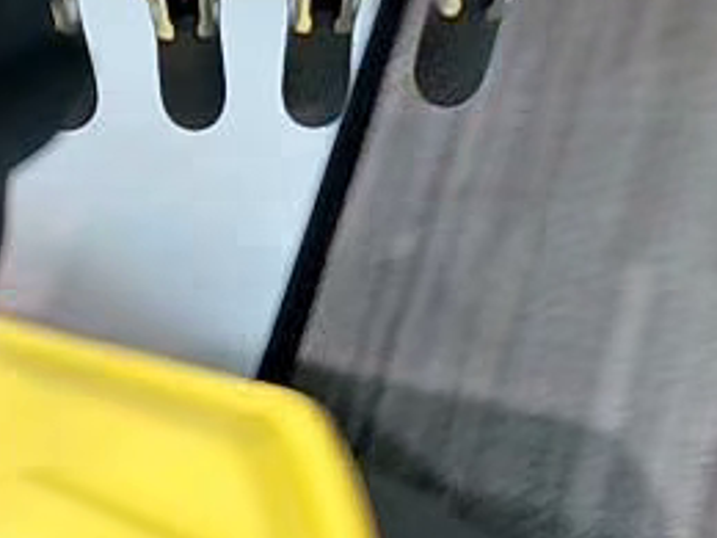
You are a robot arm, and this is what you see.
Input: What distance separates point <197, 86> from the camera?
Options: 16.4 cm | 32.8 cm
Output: 16.4 cm
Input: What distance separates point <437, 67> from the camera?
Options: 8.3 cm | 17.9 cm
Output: 17.9 cm
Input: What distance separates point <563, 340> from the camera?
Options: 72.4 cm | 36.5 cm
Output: 72.4 cm
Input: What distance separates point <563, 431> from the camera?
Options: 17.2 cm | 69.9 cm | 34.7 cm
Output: 69.9 cm
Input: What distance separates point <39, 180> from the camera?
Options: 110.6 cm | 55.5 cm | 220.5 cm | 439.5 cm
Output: 55.5 cm
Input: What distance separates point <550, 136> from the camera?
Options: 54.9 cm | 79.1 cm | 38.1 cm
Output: 79.1 cm
